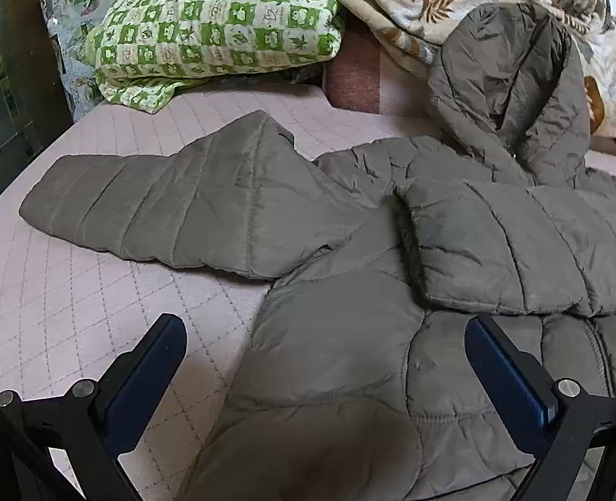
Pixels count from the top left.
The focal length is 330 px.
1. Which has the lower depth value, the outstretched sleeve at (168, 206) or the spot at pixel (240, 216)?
The spot at pixel (240, 216)
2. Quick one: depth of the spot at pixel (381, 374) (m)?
0.177 metres
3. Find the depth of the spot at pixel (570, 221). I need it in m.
0.237 metres
